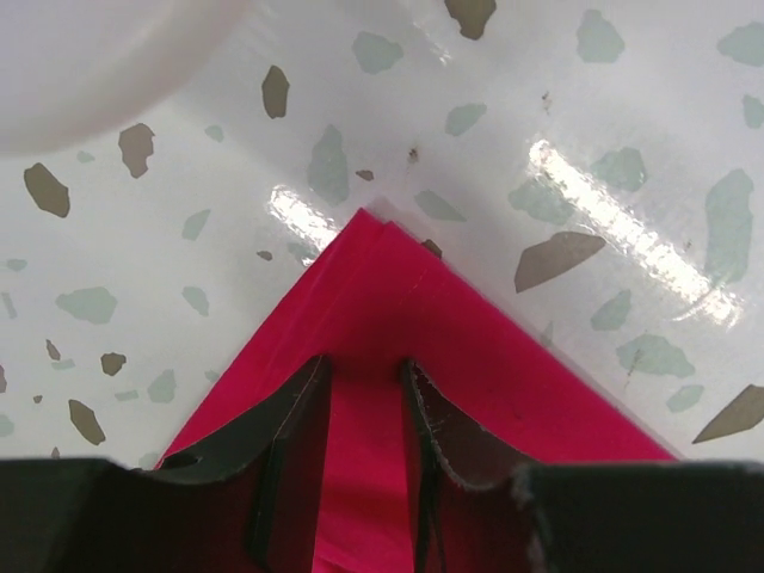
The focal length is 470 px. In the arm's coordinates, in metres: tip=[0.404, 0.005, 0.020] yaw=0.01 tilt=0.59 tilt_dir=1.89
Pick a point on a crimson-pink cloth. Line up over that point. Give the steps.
Crimson-pink cloth: pixel (377, 301)
Where the gripper would land: (366, 362)
Offset right in the picture ≈ 0.004 m
Offset up in the picture ≈ 0.021 m
Picture right, in the arm's axes = (cos(yaw), sin(yaw)) = (cos(0.01), sin(0.01)) = (1.000, 0.010)
Picture up, in the arm's axes = (-sin(yaw), cos(yaw)) = (-0.010, 1.000)
Move = offset right × picture right + offset up × picture up = 0.004 × (1.000, 0.010) + 0.021 × (-0.010, 1.000) = (0.004, 0.021) m
Goal = tip + move = (0.404, 0.005) + (0.004, 0.021) = (0.408, 0.026) m
Length of the move = √(0.004² + 0.021²) = 0.021 m
Lined up before moving (within 0.02 m)? 0.021 ≥ 0.02, so no
